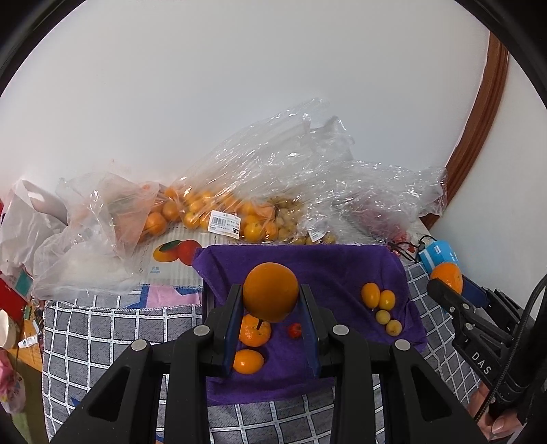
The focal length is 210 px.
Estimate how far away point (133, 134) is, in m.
0.28
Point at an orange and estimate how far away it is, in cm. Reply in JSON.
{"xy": [270, 287], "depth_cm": 10.4}
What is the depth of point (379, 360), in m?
0.06
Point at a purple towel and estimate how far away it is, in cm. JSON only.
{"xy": [335, 272], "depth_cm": 33.4}
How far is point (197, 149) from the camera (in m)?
0.33
